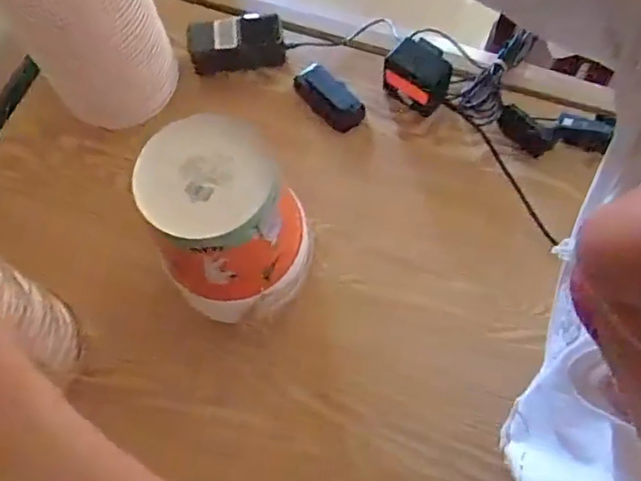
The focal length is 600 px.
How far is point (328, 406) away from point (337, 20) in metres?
0.537

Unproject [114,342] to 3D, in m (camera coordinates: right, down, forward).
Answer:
(-0.235, 0.116, 0.677)

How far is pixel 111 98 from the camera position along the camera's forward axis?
803 millimetres

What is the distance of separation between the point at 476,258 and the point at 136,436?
429 millimetres

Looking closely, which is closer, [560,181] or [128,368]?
[128,368]

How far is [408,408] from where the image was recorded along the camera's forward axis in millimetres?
653

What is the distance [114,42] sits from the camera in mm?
751

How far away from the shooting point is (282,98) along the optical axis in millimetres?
770

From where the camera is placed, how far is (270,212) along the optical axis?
534mm

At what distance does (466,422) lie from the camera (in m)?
0.640

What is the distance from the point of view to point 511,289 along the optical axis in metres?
0.686

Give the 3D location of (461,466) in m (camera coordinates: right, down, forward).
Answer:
(0.147, 0.237, 0.624)

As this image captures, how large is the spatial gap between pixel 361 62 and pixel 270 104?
0.497ft

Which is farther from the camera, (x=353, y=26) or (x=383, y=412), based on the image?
(x=353, y=26)

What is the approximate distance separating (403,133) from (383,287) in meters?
0.210

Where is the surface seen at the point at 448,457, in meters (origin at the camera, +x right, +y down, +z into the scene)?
(0.135, 0.229, 0.629)

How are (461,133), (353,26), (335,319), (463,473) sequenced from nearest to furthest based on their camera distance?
(463,473), (335,319), (461,133), (353,26)

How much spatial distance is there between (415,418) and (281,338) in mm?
172

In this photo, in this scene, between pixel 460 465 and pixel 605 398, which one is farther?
pixel 460 465

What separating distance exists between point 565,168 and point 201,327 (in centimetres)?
49.3

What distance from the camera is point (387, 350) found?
2.226 ft

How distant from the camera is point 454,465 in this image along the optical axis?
0.625 m

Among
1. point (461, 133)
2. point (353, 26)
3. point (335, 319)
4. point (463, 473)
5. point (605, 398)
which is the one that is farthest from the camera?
point (353, 26)
